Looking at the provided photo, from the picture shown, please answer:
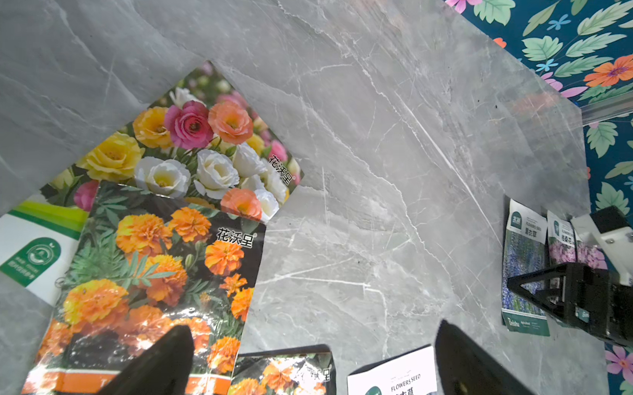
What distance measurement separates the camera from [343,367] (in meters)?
0.23

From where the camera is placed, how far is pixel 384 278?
0.27 m

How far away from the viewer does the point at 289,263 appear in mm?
222

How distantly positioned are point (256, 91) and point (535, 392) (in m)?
0.52

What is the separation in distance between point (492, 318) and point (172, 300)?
37.7 cm

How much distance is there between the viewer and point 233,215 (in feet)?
0.65

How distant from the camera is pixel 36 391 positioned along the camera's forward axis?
0.15 metres

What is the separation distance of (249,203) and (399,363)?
214 millimetres

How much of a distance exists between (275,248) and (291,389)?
10.7cm

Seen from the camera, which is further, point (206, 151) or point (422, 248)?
point (422, 248)

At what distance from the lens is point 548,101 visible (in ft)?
1.63

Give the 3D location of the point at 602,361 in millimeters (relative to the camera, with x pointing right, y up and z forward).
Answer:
(536, -286, 474)

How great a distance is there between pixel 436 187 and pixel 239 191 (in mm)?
240

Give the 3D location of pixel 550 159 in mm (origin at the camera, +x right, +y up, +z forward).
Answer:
(441, 68, 474)

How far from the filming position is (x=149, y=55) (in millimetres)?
191

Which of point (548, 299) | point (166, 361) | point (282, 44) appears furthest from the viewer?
point (548, 299)

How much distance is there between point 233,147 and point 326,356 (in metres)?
0.18

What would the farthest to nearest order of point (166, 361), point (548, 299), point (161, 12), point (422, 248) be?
1. point (548, 299)
2. point (422, 248)
3. point (161, 12)
4. point (166, 361)

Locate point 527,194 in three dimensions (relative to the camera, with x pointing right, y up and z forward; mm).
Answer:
(353, 4, 420)

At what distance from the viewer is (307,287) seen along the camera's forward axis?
22.7 centimetres

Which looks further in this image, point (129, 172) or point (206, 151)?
point (206, 151)

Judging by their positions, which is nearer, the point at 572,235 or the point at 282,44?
the point at 282,44

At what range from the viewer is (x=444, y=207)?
321 mm
